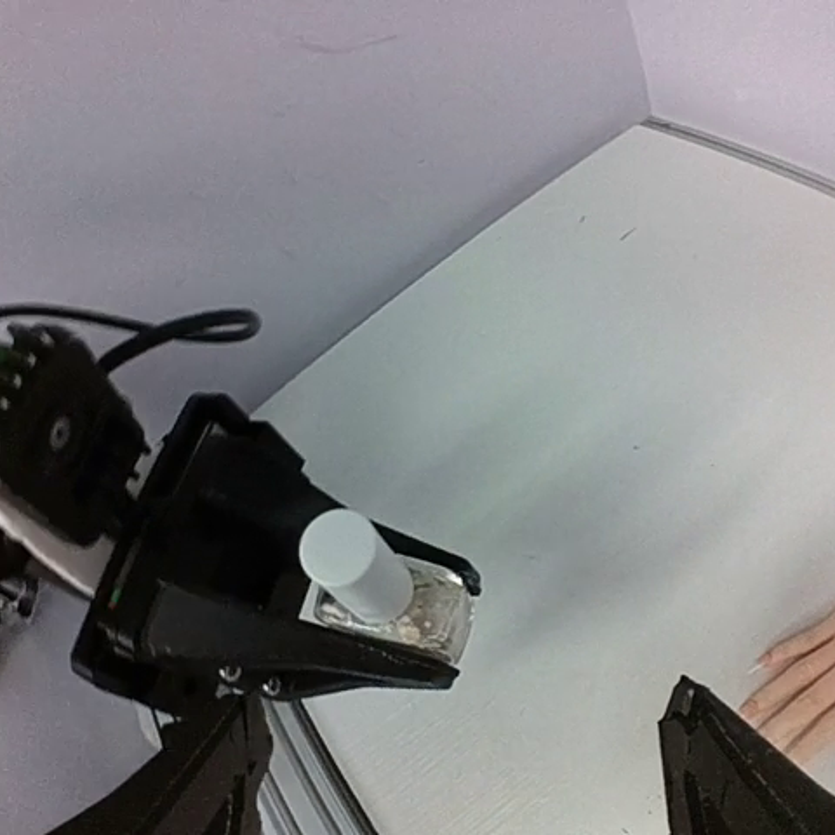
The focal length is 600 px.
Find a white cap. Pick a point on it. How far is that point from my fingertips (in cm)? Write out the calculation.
Where the fingertips would meet: pixel (480, 718), depth ≈ 9.4 cm
White cap: pixel (355, 566), depth ≈ 12.2 cm
Forward = object depth - fingertip depth = 12.2 - 9.4 = 2.8 cm
Right of the fingertips ≈ -2.6 cm
Down from the fingertips ≈ -2.0 cm
Distance = √(forward² + right² + down²) = √(2.8² + (-2.6)² + (-2.0)²) = 4.3 cm
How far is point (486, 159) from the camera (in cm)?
65.6
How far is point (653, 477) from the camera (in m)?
0.435
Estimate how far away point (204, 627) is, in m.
0.139
